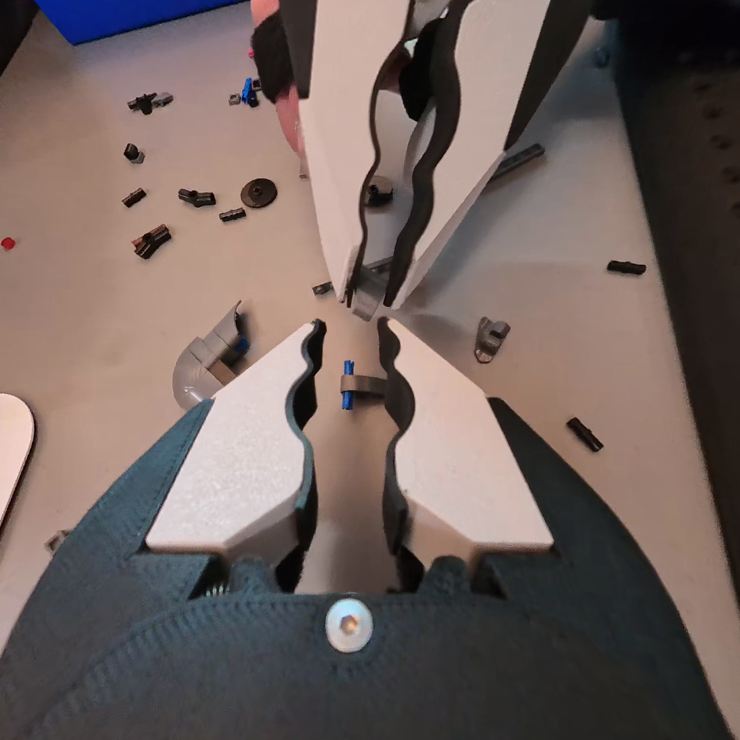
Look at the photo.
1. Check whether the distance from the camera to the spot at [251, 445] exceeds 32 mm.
Yep
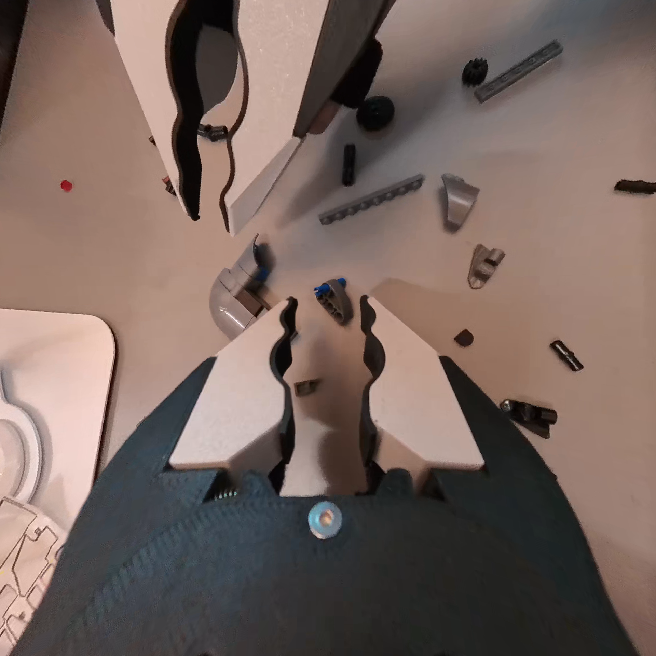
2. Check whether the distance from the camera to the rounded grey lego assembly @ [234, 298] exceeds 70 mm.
Yep
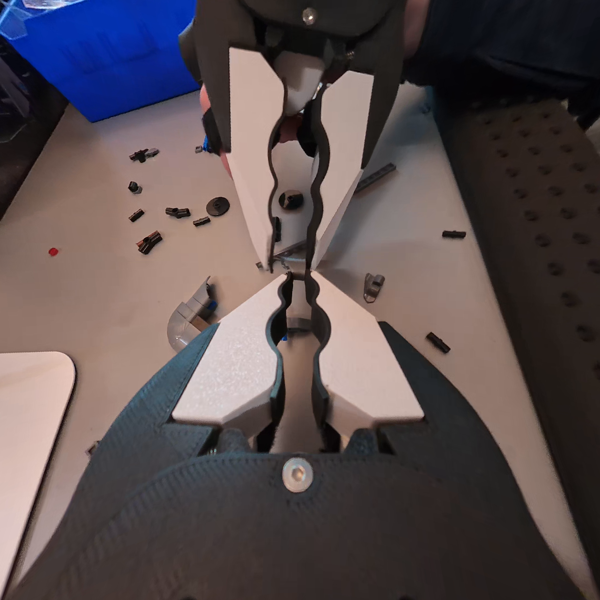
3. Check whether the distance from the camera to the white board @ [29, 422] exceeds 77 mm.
Yep
